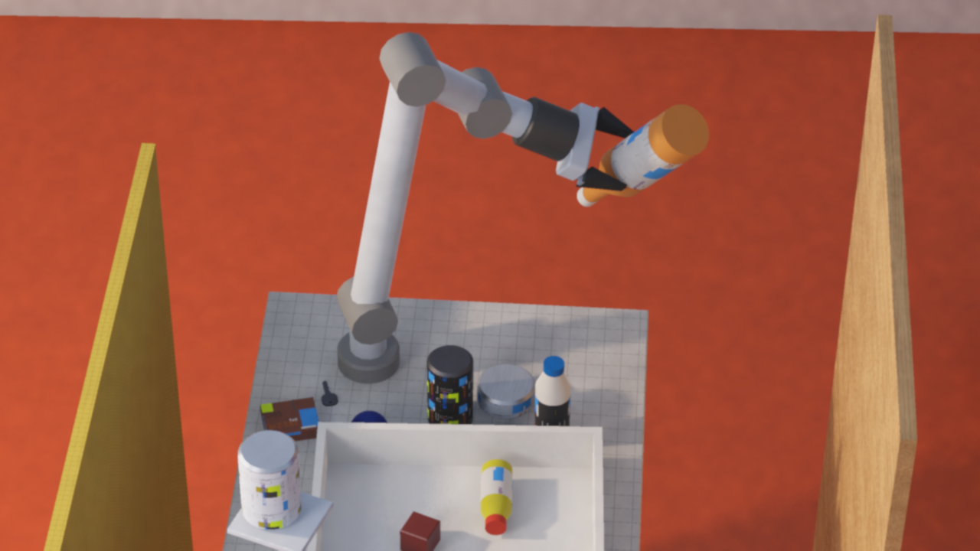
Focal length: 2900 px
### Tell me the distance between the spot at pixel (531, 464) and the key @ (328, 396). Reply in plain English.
As the crow flies, the spot at pixel (531, 464) to the key @ (328, 396) is 33 cm.

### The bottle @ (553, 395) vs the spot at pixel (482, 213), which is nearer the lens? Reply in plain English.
Comparing the bottle @ (553, 395) and the spot at pixel (482, 213), the smaller distance from the camera belongs to the bottle @ (553, 395).

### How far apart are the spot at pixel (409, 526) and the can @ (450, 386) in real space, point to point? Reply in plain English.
Taking depth into account, the spot at pixel (409, 526) and the can @ (450, 386) are 23 cm apart.

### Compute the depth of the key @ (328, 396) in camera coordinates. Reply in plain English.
From where the picture was taken, the key @ (328, 396) is about 423 cm away.

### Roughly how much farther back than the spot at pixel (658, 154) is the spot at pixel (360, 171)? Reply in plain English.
Depth-wise, the spot at pixel (360, 171) exceeds the spot at pixel (658, 154) by 198 cm.

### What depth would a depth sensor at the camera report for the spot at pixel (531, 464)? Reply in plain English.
From the lens, the spot at pixel (531, 464) is about 413 cm away.

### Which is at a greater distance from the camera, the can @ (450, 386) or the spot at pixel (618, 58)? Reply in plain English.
For the can @ (450, 386) versus the spot at pixel (618, 58), the deeper object is the spot at pixel (618, 58).

